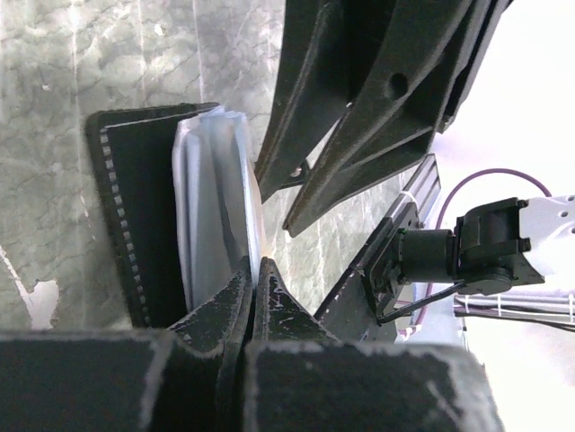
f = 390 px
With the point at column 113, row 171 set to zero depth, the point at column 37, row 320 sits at -2.5 cm.
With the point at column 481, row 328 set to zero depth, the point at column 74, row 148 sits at -75.4 cm.
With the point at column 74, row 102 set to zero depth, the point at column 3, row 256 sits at -2.6 cm.
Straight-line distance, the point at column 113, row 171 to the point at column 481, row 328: 95.9 cm.
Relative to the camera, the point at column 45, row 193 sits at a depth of 15.1 cm.
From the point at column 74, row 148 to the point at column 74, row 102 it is 2.0 cm.
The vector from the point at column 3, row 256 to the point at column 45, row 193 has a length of 2.9 cm.
